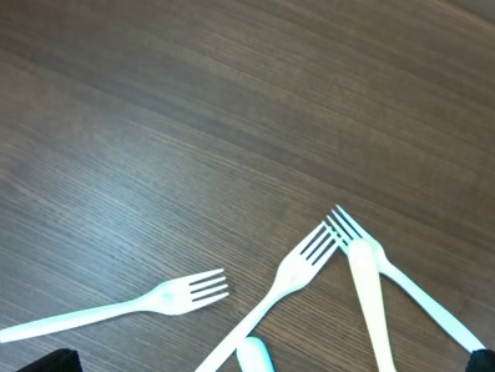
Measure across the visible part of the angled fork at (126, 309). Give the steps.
Real span ≈ 16.8 cm
Edges: (0, 341), (226, 284)
Span in the image = √((226 - 0)² + (341 - 284)²) = 233 px
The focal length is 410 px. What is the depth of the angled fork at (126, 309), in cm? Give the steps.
Depth = focal length × real span / span in the image = 410 × 16.8 / 233 = 29.6 cm
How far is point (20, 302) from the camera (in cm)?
30.0
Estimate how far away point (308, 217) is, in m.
0.341
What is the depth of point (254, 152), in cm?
35.3
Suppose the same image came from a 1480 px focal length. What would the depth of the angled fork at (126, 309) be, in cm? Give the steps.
Depth = focal length × real span / span in the image = 1480 × 16.8 / 233 = 106.7 cm
